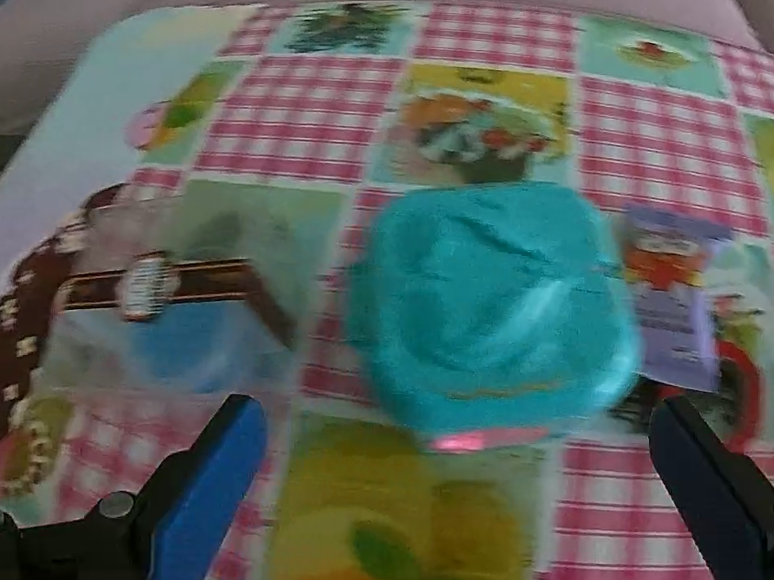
Prompt: Is the x-value of the purple packet at column 669, row 307 larger than that of the teal cube at column 494, row 298 in the image? Answer in JSON.
Response: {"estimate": "yes"}

Prompt: If this photo were rotated 90 degrees counterclockwise, would the purple packet at column 669, row 307 end up below or above the teal cube at column 494, row 298? Answer in JSON.
Response: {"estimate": "above"}

